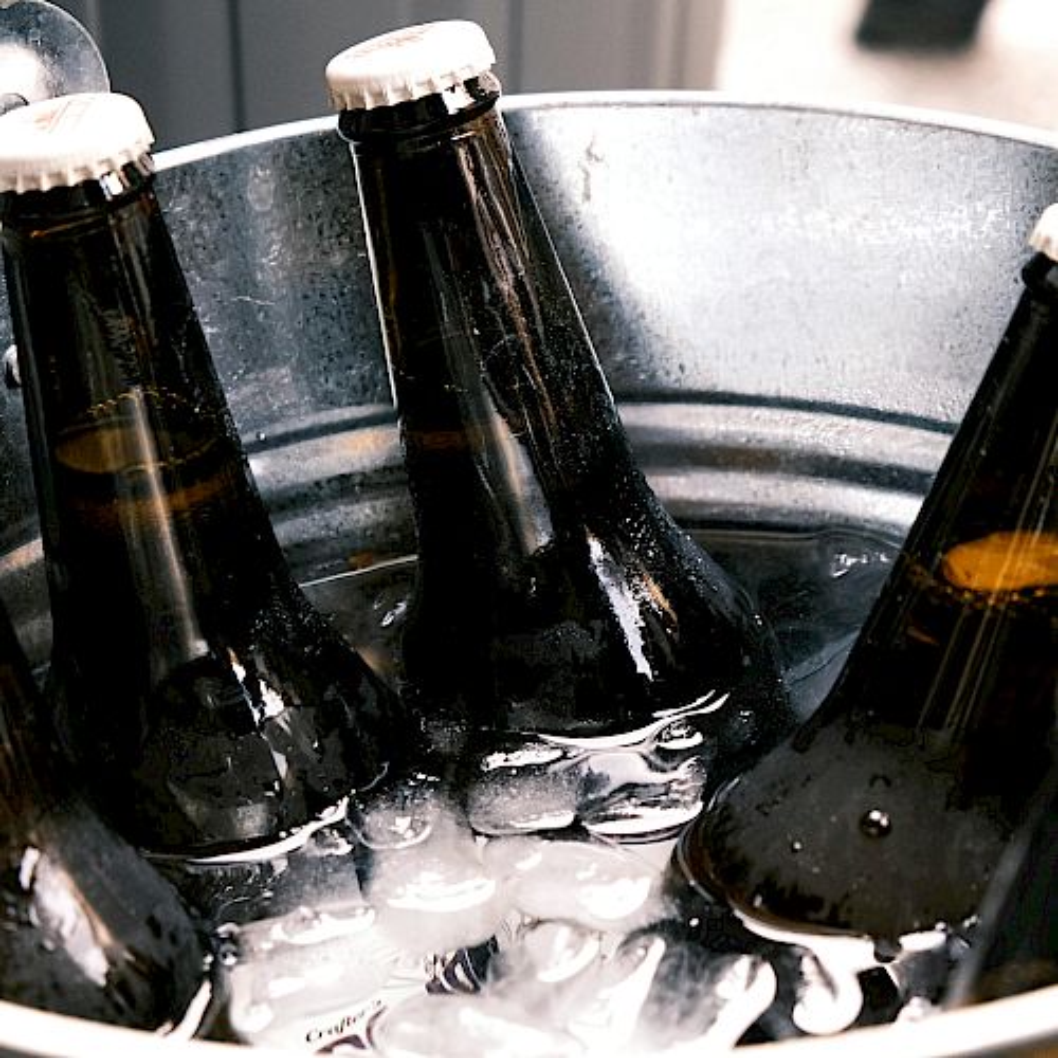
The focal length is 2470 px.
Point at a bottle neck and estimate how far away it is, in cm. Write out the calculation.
Position in the image: (422, 115)
Endpoints: (341, 134), (498, 94)
Size in the image = sqrt((498 - 341)^2 + (134 - 94)^2) = 162 px
True size ≈ 2.9 cm
Distance from the camera = focal length * true size / size in the image = 2470 * 2.9 / 162 = 44.2 cm
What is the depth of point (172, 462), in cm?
43.9
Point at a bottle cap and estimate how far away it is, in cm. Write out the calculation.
Position in the image: (409, 64)
Endpoints: (329, 85), (487, 43)
Size in the image = sqrt((487 - 329)^2 + (85 - 43)^2) = 163 px
True size ≈ 2.9 cm
Distance from the camera = focal length * true size / size in the image = 2470 * 2.9 / 163 = 43.9 cm
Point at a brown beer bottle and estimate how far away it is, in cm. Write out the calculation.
Position in the image: (523, 441)
Endpoints: (377, 41), (714, 771)
Size in the image = sqrt((714 - 377)^2 + (771 - 41)^2) = 804 px
True size ≈ 15.5 cm
Distance from the camera = focal length * true size / size in the image = 2470 * 15.5 / 804 = 47.6 cm
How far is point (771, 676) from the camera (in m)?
0.505
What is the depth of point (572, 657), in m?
0.478
